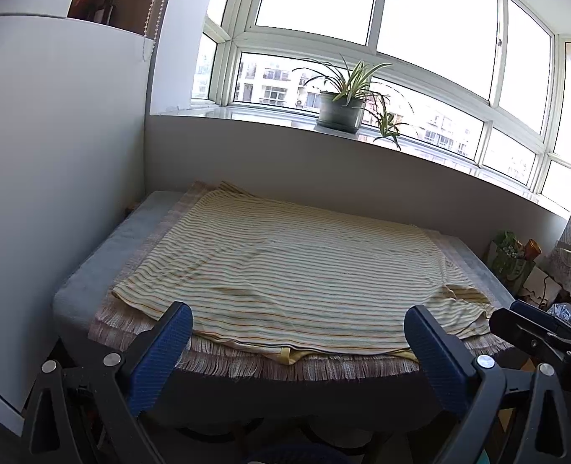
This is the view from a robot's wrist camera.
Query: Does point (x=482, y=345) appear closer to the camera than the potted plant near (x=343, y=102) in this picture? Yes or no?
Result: yes
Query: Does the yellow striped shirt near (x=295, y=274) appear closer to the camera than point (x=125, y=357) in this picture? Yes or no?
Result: no
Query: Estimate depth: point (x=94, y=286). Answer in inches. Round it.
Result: around 11 in
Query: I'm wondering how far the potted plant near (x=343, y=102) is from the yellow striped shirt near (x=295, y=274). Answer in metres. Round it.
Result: around 0.59 m
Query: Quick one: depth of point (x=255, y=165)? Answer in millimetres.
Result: around 599 mm
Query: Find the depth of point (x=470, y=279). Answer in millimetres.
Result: around 430 mm
